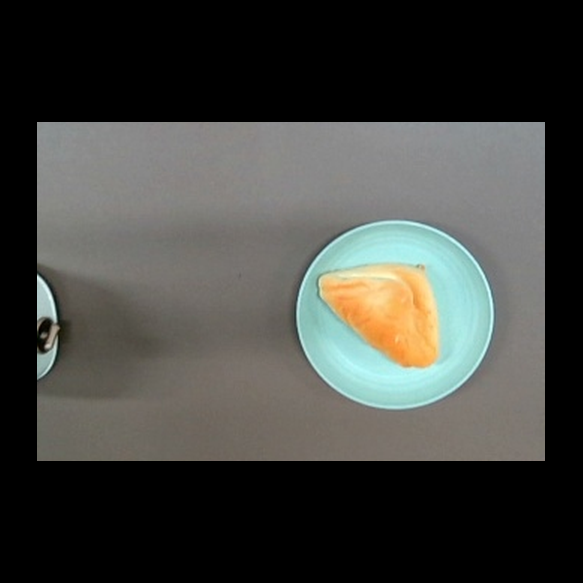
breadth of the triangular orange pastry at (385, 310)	100 mm.
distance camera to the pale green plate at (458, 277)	581 mm.
